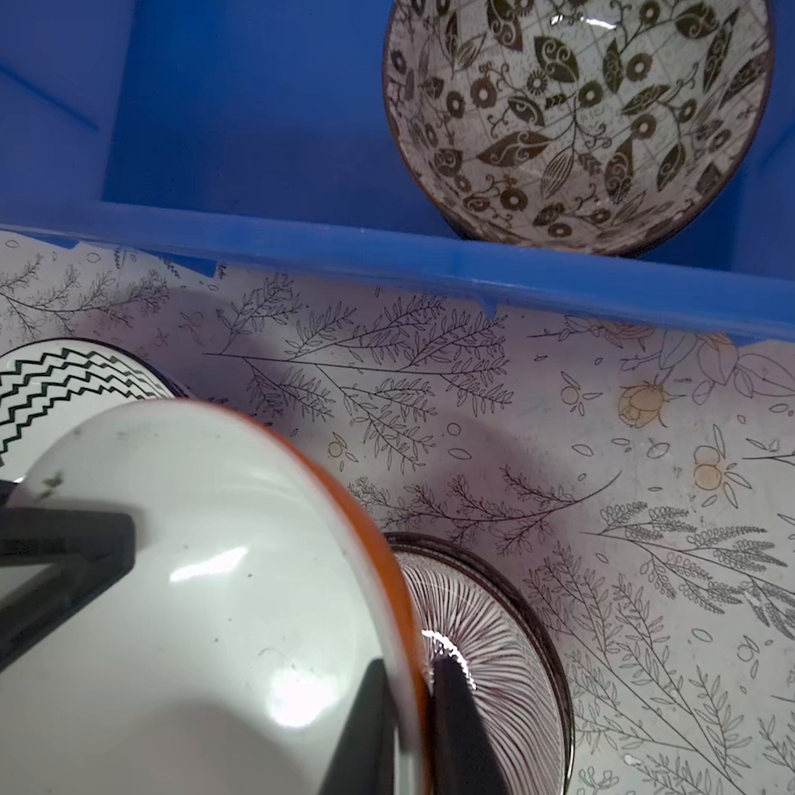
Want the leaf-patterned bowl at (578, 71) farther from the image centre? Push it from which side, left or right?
left
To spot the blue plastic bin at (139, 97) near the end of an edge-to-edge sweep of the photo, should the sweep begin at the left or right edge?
right
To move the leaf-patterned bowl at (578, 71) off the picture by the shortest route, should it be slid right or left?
right
